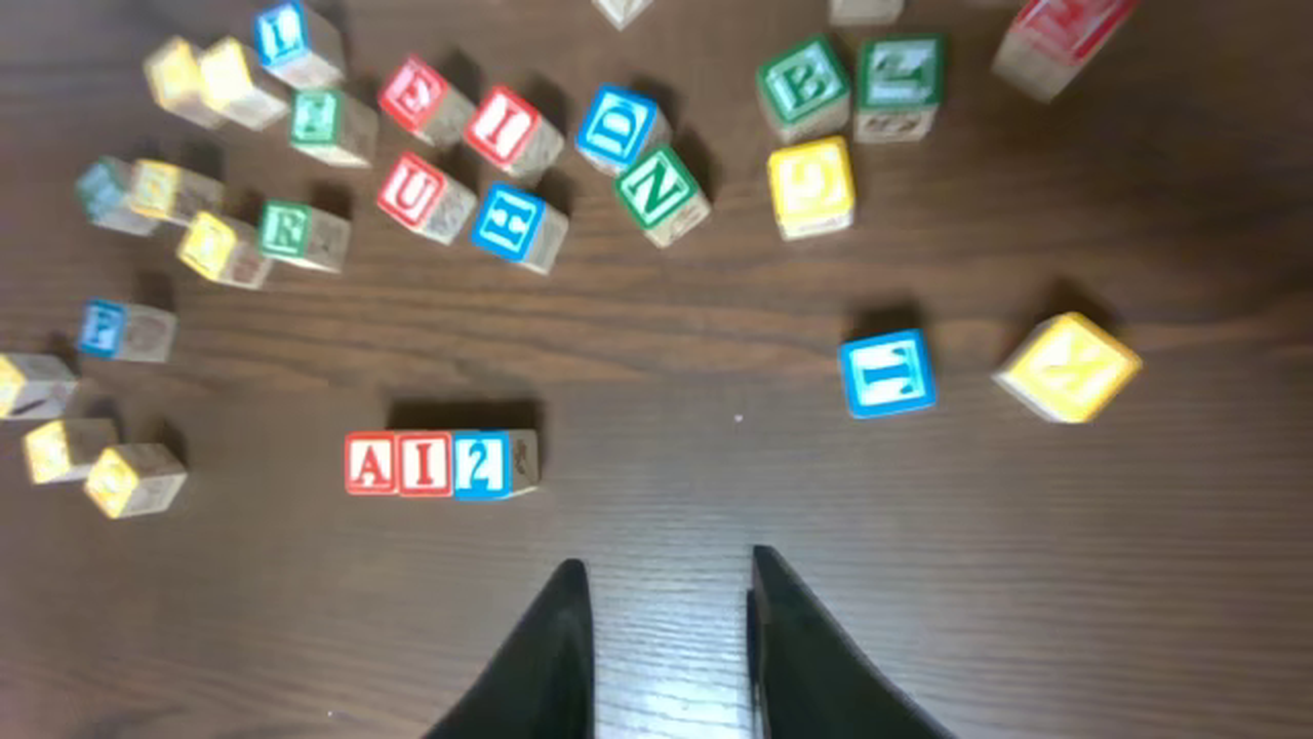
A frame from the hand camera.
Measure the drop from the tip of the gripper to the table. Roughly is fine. 8 inches
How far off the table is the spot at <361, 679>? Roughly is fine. 0 inches
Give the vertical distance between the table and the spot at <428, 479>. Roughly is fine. 1 inch
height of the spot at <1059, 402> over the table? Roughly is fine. 1 inch
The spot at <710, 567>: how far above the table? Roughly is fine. 0 inches
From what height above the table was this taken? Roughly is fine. 12 inches
